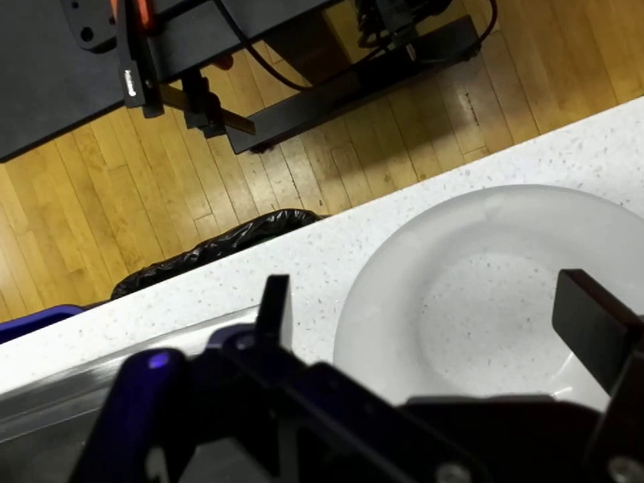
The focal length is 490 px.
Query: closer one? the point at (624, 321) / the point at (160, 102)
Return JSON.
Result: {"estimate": "point at (624, 321)"}
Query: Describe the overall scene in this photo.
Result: A dark gripper is seen from above, over a white speckled countertop with a round, pale, see-through dish on it and a metal-edged basin at the lower left. Beyond the counter is a wooden floor, with a black bag-lined bin beside the counter and some dark equipment with cables at the top.
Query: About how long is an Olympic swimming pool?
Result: 50 metres
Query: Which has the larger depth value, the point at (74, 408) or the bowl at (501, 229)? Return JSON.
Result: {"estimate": "point at (74, 408)"}
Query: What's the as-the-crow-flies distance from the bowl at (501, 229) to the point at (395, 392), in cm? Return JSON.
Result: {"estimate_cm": 13.8}
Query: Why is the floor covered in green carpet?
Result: It isn't; the floor is yellowish-brown wood.
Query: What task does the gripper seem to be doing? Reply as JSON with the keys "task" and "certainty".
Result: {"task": "reaching for or handling the round dish on the counter", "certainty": "medium"}
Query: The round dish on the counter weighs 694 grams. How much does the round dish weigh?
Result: The round dish weighs 694 grams.
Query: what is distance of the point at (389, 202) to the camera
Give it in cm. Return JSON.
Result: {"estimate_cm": 34.7}
